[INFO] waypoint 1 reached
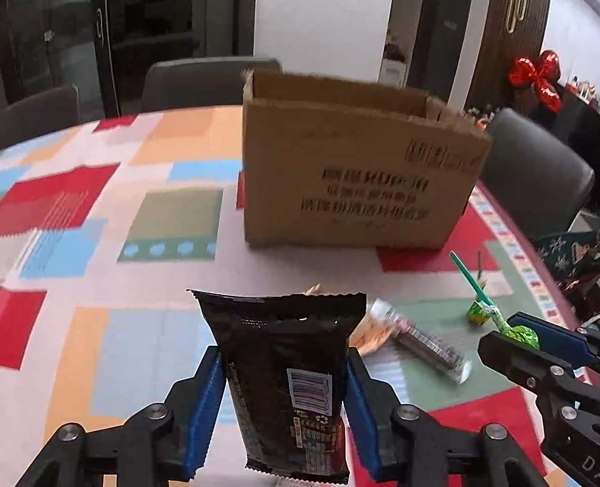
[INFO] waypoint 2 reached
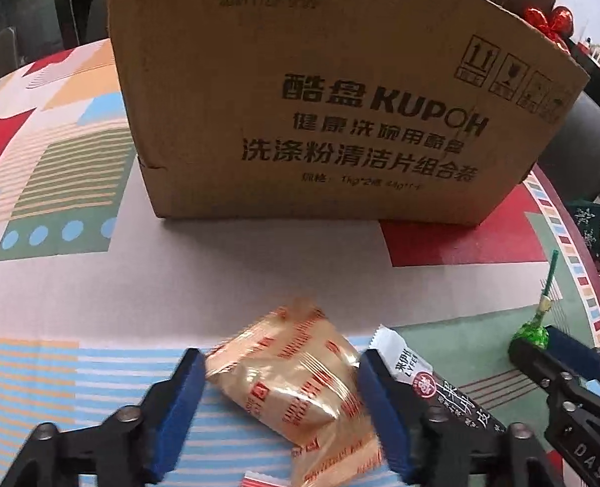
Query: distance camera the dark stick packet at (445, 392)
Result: I'd say 125 mm.
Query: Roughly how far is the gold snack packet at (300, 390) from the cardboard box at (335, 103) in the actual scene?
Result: Looks like 117 mm.
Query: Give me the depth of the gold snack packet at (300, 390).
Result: Roughly 107 mm.
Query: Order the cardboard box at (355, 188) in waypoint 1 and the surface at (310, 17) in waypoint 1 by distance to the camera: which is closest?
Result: Closer: the cardboard box at (355, 188) in waypoint 1
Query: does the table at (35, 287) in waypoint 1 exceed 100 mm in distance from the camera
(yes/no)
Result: Yes
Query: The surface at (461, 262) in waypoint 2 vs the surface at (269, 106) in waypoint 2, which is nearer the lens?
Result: Should be the surface at (269, 106) in waypoint 2.
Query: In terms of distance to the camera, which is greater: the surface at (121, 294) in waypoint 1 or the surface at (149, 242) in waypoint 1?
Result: The surface at (149, 242) in waypoint 1 sits farther back.
